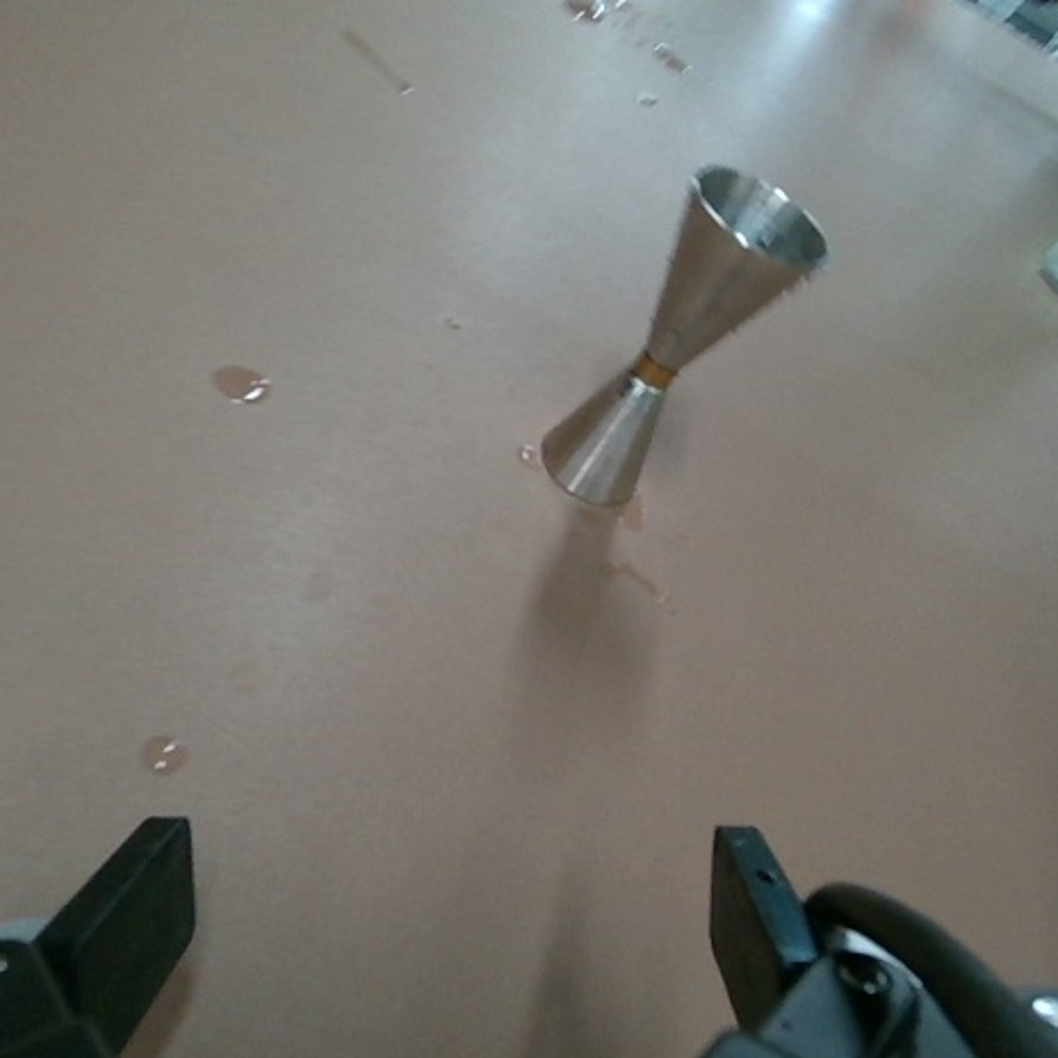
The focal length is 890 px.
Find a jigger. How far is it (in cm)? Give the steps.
Pixel: (685, 329)
Edges: (549, 475), (781, 190)
Size in the image = √((781 - 549)² + (475 - 190)²) = 367 px
Actual size ≈ 12.7 cm
Depth = focal length × actual size / size in the image = 890 × 12.7 / 367 = 30.8 cm
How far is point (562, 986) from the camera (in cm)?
22.0
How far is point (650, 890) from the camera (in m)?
0.247
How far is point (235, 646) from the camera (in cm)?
24.2
